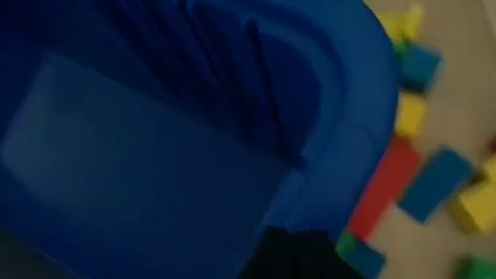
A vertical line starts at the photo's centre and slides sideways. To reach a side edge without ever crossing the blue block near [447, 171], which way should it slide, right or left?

left

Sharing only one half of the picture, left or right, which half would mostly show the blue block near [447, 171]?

right

